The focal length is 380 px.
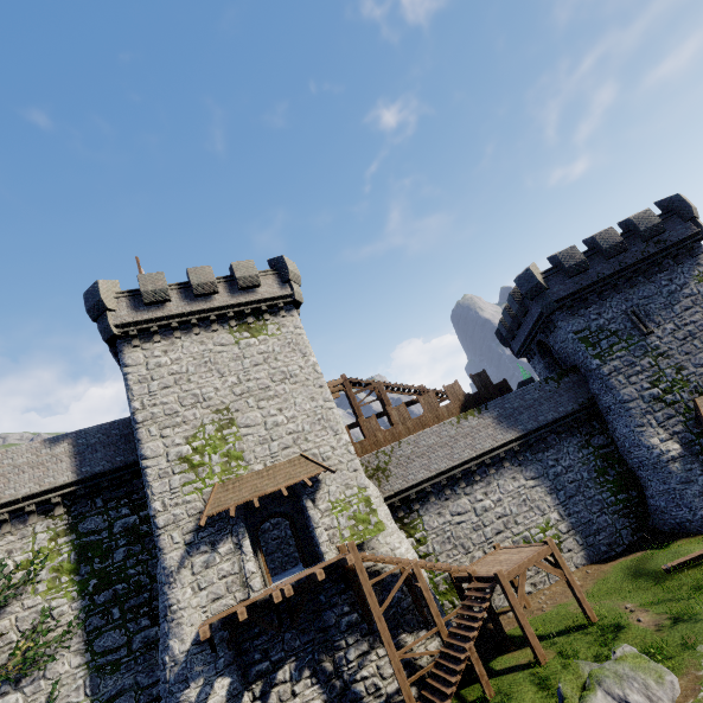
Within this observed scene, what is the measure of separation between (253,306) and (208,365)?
4419mm

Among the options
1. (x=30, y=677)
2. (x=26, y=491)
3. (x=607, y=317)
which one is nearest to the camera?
(x=30, y=677)

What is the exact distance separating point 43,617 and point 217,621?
7522mm

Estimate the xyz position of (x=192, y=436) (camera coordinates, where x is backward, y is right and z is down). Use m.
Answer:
(-18.40, -7.73, 4.17)

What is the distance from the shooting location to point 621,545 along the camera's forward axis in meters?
21.0

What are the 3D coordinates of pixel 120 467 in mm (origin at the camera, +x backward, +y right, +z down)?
(-19149, -11694, 5898)

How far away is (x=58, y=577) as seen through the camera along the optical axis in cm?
1687

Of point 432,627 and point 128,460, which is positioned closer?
point 432,627

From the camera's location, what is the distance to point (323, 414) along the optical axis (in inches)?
814

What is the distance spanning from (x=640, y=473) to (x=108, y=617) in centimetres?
2793

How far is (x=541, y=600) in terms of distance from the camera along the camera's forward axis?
18747mm

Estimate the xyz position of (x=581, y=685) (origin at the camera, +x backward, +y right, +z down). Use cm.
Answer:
(-1106, 679, 989)

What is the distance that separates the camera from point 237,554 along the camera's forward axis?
16.5 m

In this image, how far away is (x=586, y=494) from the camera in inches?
867

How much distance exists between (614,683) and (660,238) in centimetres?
2435

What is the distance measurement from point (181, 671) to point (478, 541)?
15.1 meters

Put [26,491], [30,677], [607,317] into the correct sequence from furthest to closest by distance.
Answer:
[607,317]
[26,491]
[30,677]

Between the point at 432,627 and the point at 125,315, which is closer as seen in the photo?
the point at 432,627

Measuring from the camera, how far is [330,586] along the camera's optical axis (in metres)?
16.8

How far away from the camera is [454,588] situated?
65.6 feet

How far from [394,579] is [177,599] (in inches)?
362

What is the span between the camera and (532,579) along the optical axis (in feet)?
66.4

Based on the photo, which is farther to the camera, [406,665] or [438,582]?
[438,582]
